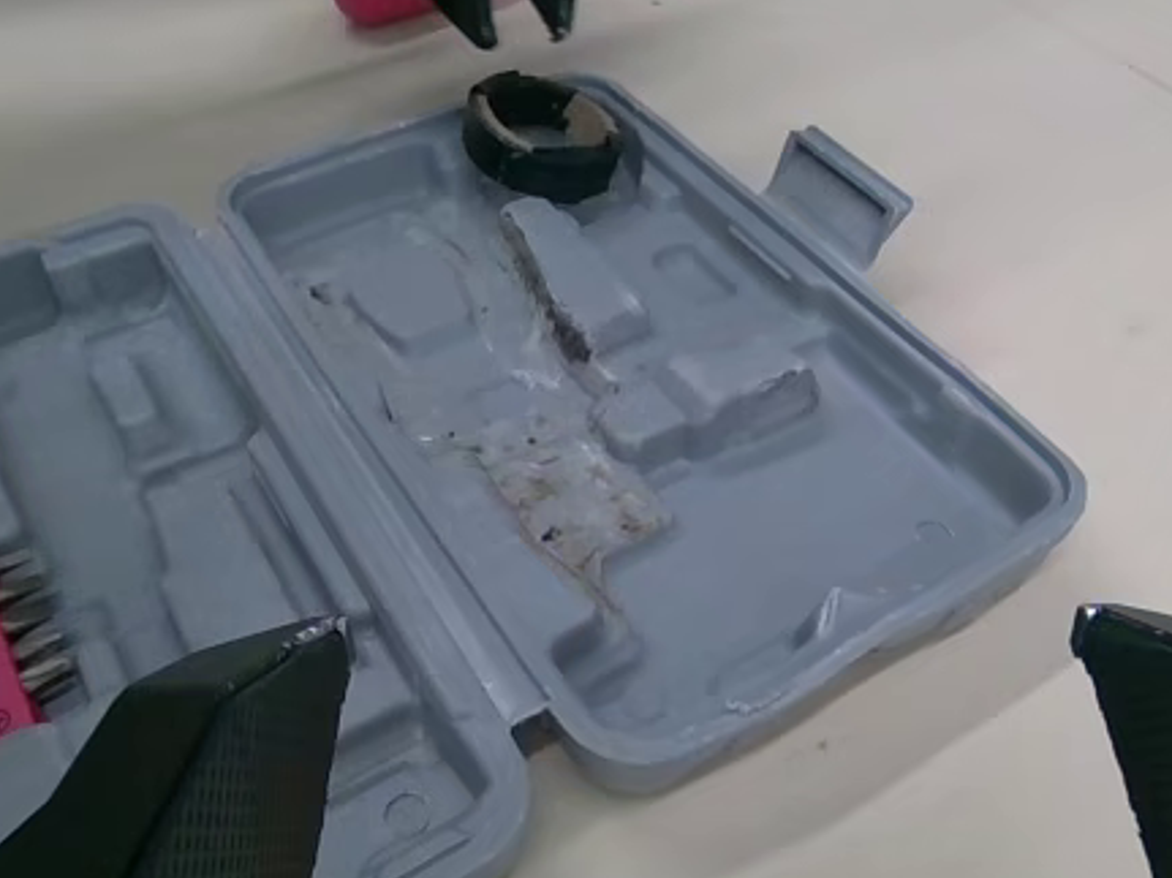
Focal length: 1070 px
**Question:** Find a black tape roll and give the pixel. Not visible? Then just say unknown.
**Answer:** (545,167)

